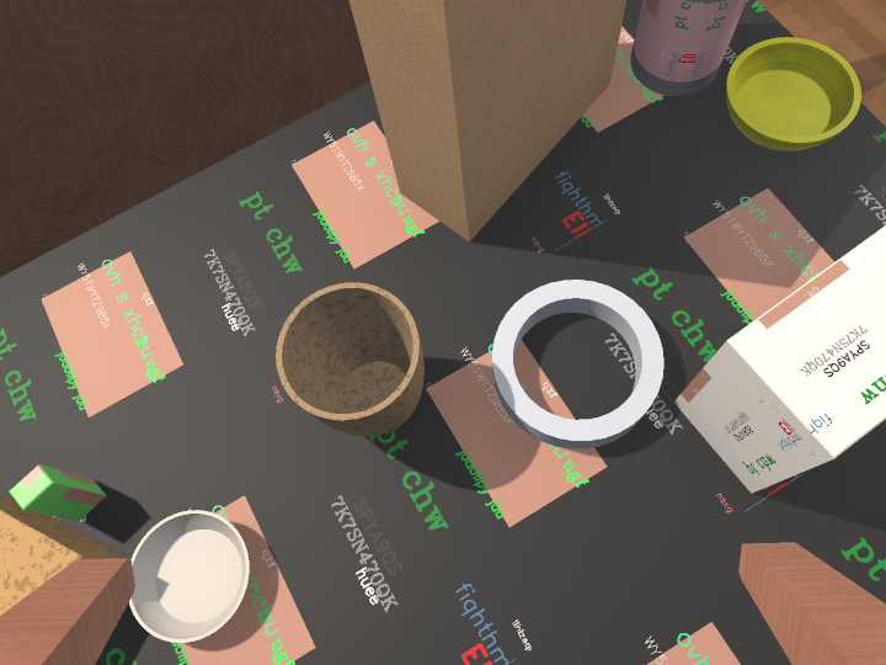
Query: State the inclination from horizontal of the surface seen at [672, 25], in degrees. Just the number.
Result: 90
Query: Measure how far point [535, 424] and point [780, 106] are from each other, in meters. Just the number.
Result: 0.29
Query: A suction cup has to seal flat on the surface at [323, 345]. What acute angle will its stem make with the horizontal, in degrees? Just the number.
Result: 7
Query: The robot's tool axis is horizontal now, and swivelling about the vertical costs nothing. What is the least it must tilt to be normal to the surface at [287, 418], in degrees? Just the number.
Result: 90
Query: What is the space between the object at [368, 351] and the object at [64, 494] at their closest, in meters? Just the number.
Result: 0.14
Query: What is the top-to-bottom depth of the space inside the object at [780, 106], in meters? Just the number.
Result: 0.02
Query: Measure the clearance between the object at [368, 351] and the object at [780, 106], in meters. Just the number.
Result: 0.27
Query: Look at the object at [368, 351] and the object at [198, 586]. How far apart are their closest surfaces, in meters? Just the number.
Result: 0.08
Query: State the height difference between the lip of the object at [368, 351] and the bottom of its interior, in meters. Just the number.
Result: 0.09
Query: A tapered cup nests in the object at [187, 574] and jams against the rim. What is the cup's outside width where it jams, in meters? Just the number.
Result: 0.07
